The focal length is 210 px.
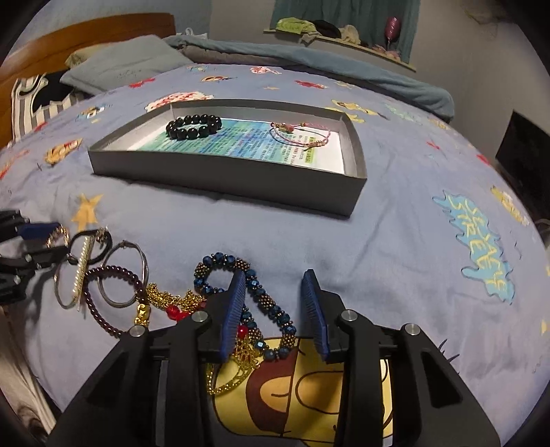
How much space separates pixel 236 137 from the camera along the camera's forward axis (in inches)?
9.90

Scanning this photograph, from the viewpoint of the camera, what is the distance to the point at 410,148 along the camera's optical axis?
1.006ft

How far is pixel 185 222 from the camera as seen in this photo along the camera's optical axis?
0.473 ft

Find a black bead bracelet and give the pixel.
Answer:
(193, 126)

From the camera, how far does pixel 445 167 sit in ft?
0.911

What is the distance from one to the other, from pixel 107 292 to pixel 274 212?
13.6cm

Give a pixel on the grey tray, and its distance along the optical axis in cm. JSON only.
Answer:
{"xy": [223, 175], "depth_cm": 15.4}

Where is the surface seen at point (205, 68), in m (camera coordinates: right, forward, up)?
(-0.307, 0.744, 0.722)

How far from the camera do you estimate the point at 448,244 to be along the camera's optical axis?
0.150m

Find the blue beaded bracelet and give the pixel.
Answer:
[254,303]

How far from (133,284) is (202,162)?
0.100m

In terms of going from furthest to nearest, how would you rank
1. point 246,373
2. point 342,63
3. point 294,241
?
point 342,63, point 294,241, point 246,373

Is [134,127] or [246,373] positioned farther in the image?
[134,127]

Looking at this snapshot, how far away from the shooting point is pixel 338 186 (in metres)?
0.141

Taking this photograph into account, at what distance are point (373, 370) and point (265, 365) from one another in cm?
6.1

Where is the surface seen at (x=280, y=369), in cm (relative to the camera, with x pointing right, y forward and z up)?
(0.4, 8.7, -7.2)

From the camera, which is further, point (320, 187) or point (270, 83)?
point (270, 83)

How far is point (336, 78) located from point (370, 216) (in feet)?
3.541

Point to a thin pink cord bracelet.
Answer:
[299, 134]

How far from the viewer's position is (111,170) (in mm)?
175

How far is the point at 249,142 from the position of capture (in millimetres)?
243
